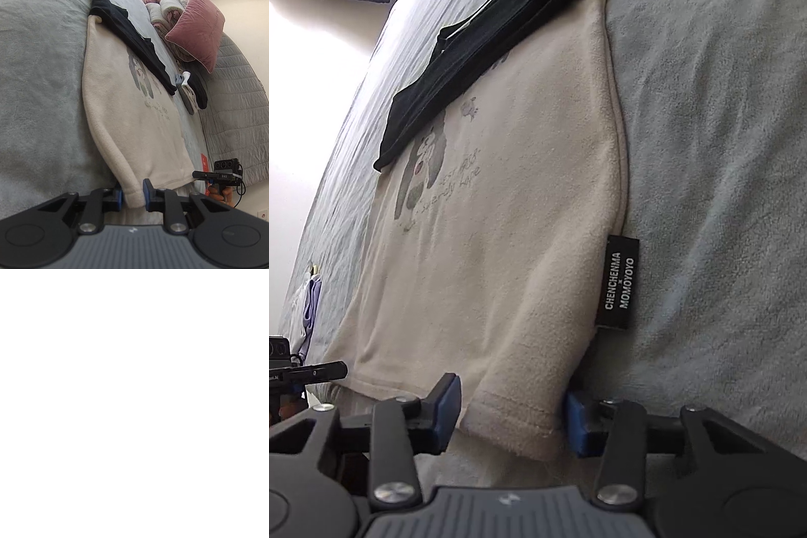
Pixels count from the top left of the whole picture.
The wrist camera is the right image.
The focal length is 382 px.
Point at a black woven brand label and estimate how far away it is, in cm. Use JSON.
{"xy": [620, 282], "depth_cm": 13.2}
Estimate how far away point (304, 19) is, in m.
1.721
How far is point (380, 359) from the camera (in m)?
0.316
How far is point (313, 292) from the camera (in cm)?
71.7
